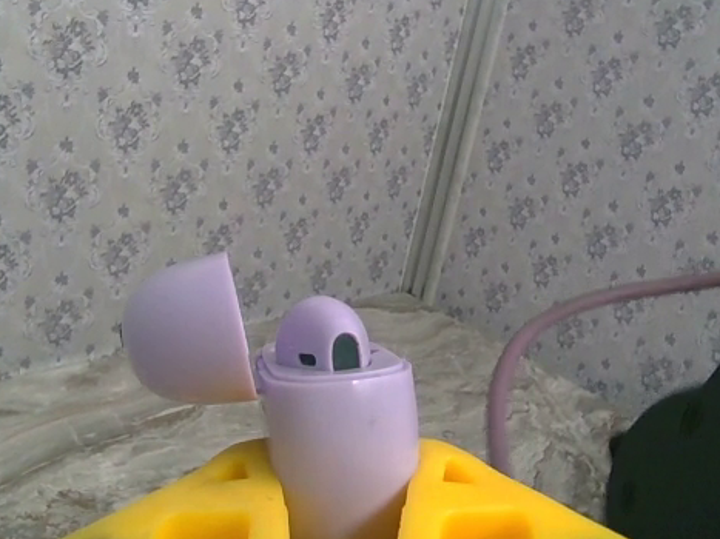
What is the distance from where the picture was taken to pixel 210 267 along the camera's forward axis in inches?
2.96

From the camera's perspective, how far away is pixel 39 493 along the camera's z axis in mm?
423

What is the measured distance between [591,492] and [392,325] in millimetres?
323

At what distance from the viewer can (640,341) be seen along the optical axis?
759 millimetres

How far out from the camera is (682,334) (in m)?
0.725

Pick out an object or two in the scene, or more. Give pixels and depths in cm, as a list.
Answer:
- rounded lid (184,331): 7.4 cm

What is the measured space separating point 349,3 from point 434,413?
1.525 feet

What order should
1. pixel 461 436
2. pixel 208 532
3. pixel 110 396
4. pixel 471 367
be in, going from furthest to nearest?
1. pixel 471 367
2. pixel 461 436
3. pixel 110 396
4. pixel 208 532

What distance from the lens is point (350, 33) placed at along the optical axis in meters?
0.703

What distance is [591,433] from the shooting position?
0.650m

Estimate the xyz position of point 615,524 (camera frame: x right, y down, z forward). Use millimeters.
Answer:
(68, 68, 164)

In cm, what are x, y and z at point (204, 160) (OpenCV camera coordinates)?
(-16.4, -11.4, 62.7)

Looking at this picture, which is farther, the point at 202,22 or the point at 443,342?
the point at 443,342

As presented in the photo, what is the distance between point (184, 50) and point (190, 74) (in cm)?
2.4

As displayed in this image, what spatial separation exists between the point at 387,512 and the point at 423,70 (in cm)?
80.4

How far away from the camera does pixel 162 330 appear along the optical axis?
0.075 meters

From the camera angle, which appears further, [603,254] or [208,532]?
[603,254]

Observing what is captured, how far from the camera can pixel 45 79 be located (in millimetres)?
488
